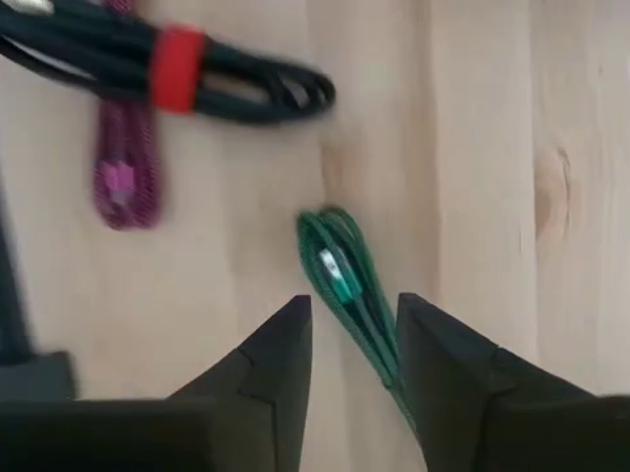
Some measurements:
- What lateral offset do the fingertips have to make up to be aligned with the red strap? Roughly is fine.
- Left by 6 cm
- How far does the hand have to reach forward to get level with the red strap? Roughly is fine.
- Roughly 7 cm
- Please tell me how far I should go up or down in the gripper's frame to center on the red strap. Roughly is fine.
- Up by 7 cm
